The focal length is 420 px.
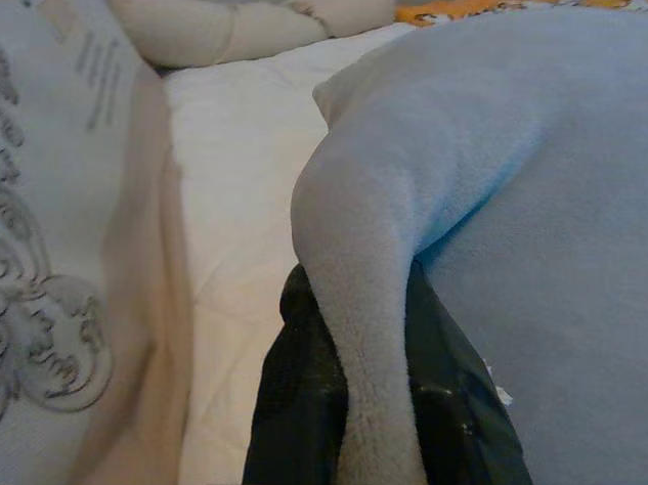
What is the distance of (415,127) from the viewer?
98mm

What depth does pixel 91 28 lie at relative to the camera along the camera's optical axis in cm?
63.0

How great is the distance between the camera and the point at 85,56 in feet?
1.737

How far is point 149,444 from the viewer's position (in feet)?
0.861

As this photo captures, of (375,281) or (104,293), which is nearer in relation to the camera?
(375,281)

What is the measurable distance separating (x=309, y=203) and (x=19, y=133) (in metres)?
0.311

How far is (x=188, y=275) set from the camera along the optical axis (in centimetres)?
42.4

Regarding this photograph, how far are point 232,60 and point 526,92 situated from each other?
0.994 m

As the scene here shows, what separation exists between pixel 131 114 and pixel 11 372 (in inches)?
20.16

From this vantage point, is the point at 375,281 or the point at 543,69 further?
the point at 543,69

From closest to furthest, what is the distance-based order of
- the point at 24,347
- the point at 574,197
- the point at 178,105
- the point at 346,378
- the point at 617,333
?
1. the point at 346,378
2. the point at 617,333
3. the point at 574,197
4. the point at 24,347
5. the point at 178,105

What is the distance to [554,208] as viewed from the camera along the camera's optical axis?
0.111 meters

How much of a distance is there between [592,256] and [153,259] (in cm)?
39.5

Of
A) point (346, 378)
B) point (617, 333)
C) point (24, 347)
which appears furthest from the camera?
point (24, 347)

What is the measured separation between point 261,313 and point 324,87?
0.711 feet

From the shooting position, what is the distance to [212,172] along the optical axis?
0.587 metres

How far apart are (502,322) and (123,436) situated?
0.235 meters

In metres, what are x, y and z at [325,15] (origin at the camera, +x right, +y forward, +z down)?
(0.003, 1.076, -0.588)

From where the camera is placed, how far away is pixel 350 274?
0.066 meters

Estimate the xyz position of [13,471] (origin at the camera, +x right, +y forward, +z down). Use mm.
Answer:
(-124, 167, 92)

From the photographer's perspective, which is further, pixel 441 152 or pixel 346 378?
pixel 441 152

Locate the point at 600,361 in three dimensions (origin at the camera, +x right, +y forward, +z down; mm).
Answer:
(59, 87, 25)

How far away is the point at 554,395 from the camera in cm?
8.3
